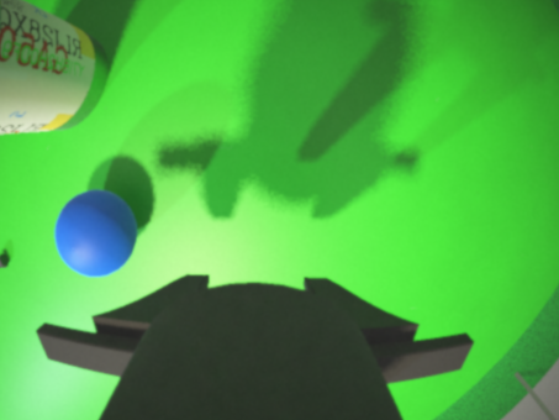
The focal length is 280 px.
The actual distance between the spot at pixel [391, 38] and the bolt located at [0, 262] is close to 28.6 centimetres.
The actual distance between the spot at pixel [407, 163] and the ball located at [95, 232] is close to 16.0 centimetres.
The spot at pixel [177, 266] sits 14.4 centimetres from the camera.
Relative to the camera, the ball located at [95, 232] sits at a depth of 9.6 centimetres.
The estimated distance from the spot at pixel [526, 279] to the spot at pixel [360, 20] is 25.7 centimetres.
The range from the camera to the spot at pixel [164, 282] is 14.6 centimetres.
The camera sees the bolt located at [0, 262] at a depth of 11.9 centimetres.
